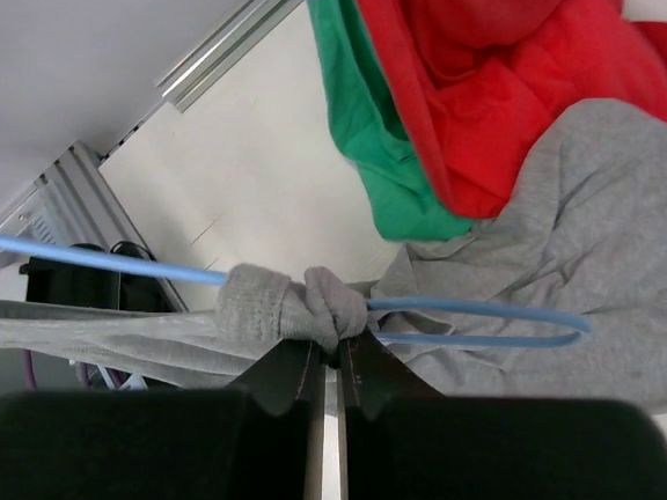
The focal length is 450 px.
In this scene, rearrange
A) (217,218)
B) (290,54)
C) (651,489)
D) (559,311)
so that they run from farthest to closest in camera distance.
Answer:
(290,54) > (217,218) > (559,311) > (651,489)

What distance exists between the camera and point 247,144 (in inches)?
22.12

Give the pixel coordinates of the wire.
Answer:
(79, 256)

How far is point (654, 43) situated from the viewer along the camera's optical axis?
1.382ft

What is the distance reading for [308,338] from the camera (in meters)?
0.11

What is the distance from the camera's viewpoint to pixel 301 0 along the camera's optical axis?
605 mm

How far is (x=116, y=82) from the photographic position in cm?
61.9

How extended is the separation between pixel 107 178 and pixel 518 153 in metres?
0.53

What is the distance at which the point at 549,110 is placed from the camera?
38.2cm

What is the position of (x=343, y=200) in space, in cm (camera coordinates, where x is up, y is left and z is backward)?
(5.4, -1.1, -49.5)

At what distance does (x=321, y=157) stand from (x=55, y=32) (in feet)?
1.14

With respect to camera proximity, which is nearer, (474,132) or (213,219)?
(474,132)

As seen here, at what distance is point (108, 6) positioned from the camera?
54.4cm

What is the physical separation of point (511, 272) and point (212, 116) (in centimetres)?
41.8

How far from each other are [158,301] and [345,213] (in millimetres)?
234

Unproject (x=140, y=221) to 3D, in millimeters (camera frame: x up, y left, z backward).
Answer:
(36, 247, -578)

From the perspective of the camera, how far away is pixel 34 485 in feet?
0.10

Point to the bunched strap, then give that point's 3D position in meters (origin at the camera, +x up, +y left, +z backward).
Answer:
[293,304], at (-0.014, 0.010, -0.113)
